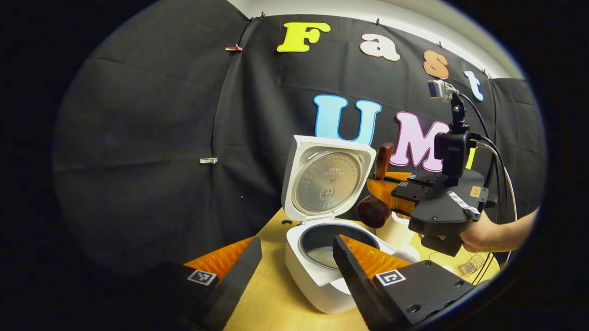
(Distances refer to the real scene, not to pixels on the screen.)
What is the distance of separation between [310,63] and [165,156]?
85.0cm

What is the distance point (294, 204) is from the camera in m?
0.401

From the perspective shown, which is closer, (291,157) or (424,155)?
(291,157)

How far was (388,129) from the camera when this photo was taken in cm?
69.6

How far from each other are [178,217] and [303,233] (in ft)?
2.141

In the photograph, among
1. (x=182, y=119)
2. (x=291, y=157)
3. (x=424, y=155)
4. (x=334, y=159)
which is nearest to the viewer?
(x=291, y=157)

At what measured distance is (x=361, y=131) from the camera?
2.373ft

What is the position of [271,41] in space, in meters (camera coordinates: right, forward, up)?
(-0.133, 0.696, 0.818)

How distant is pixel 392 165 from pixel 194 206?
1.032m

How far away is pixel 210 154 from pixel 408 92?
43.95 inches

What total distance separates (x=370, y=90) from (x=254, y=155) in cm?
69.5

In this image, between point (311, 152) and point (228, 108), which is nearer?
point (311, 152)

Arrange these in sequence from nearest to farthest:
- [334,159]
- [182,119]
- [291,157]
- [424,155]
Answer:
[291,157], [334,159], [182,119], [424,155]

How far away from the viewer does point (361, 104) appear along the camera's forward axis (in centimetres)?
69.9

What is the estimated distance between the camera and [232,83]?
30.05 inches

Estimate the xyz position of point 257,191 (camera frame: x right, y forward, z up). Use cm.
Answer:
(-19.8, 86.6, -16.2)

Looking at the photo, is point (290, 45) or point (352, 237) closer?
point (352, 237)

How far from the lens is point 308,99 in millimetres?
739

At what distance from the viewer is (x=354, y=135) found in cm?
73.4

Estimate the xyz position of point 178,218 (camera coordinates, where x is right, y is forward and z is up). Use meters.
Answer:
(-0.568, 0.629, -0.297)

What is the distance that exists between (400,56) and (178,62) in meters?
1.128

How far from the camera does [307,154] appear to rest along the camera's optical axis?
345 millimetres

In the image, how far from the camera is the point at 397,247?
1.518 feet
